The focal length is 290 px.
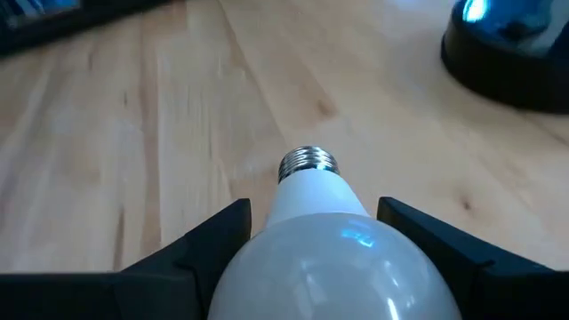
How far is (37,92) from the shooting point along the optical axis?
314mm

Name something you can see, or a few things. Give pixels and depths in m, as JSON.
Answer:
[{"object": "white lightbulb", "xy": [316, 253], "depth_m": 0.054}]

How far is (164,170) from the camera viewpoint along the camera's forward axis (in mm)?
196

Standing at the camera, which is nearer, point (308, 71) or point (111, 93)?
point (308, 71)

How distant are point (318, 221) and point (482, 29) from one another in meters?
0.185

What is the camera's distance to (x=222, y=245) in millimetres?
74

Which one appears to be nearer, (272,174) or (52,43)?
(272,174)

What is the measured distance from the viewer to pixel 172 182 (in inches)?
7.38

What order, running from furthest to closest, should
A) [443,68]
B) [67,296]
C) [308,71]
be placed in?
[308,71] > [443,68] > [67,296]

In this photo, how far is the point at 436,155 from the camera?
16.3cm

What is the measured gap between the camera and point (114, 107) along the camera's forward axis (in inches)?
10.37

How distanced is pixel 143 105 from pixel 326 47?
0.566ft

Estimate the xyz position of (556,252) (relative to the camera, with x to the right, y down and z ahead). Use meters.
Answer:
(0.112, 0.038, 0.120)

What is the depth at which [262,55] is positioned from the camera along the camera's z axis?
0.893 feet

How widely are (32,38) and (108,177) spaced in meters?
0.356

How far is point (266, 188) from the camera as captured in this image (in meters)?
0.170

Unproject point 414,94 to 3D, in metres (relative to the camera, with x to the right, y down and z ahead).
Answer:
(0.086, -0.046, 0.198)

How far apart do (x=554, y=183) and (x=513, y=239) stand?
40 mm
